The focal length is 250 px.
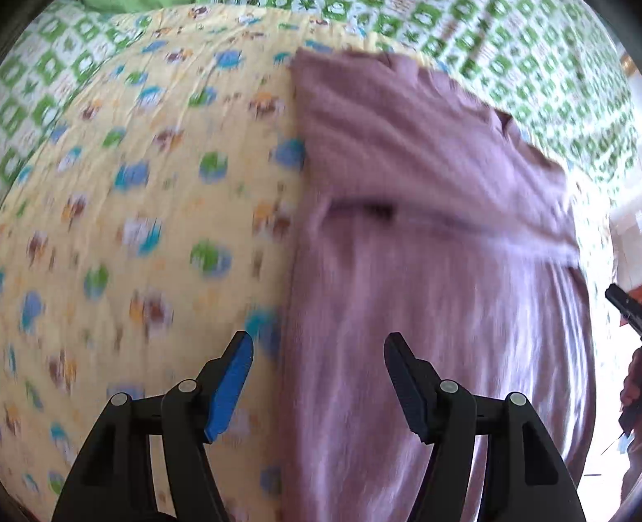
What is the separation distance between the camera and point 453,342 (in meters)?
0.156

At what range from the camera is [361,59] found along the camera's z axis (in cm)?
20.9

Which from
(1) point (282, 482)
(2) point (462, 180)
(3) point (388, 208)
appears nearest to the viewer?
(1) point (282, 482)

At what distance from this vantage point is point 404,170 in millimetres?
194

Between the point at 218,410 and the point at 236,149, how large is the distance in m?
0.176

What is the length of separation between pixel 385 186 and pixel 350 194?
33mm

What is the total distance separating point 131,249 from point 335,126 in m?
0.178

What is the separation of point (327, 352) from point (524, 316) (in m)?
0.221

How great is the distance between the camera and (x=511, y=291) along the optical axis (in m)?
0.197

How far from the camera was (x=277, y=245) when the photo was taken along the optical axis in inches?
6.25

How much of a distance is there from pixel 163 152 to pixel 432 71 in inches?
12.74

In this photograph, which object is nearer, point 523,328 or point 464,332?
point 464,332

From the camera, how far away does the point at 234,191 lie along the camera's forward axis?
164mm

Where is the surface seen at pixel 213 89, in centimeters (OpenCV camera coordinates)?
(-10.0, -16.3, 18.4)

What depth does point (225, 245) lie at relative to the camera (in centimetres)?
15.0

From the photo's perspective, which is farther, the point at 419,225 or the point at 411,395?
the point at 419,225

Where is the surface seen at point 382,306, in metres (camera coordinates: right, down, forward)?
(0.037, 0.027, 0.149)

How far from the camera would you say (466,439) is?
4.7 cm

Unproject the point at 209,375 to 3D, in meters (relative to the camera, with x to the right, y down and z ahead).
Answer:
(-0.039, 0.040, 0.076)

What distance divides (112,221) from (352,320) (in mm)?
174

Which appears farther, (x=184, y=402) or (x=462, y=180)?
(x=462, y=180)

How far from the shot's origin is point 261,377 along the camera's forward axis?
0.127 m

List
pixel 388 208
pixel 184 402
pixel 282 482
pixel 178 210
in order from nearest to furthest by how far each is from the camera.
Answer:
pixel 184 402, pixel 282 482, pixel 178 210, pixel 388 208
